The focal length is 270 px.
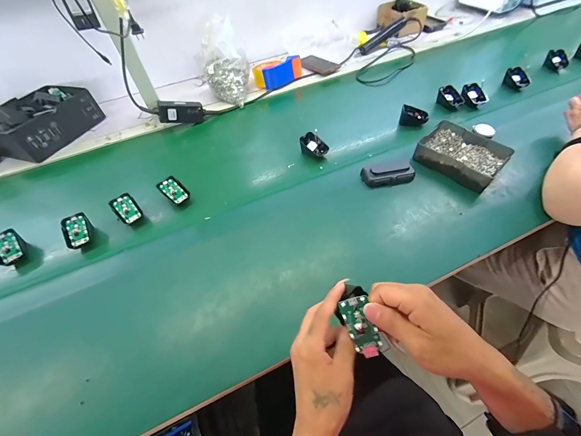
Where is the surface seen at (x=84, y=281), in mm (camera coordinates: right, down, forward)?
(-360, 110, 467)

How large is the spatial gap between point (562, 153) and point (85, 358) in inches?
36.03

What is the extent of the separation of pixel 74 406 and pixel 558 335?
93.1cm

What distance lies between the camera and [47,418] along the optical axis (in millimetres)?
350

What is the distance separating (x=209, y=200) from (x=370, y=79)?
67.4cm

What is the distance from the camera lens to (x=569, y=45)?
52.19 inches

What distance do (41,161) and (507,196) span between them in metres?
1.12

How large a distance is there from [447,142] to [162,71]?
975 millimetres

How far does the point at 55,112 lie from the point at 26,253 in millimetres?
411

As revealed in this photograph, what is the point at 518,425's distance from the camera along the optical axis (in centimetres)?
26.0

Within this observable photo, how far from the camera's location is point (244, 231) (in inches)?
20.54

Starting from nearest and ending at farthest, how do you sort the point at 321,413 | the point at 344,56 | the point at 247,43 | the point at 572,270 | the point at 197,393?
the point at 321,413, the point at 197,393, the point at 572,270, the point at 247,43, the point at 344,56

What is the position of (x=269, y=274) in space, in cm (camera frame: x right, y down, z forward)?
(-3.7, 9.8, 46.1)

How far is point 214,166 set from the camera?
64.8cm

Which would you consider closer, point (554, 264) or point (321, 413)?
point (321, 413)

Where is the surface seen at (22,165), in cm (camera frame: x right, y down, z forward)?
(-71.6, -14.0, 71.6)

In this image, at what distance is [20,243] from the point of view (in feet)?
1.72

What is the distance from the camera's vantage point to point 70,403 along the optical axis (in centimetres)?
36.0

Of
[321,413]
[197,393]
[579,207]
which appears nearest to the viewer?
[321,413]

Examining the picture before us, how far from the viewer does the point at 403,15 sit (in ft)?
3.28

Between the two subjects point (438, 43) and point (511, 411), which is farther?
point (438, 43)

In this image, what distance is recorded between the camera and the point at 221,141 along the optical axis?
725 mm

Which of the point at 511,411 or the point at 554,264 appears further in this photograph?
the point at 554,264
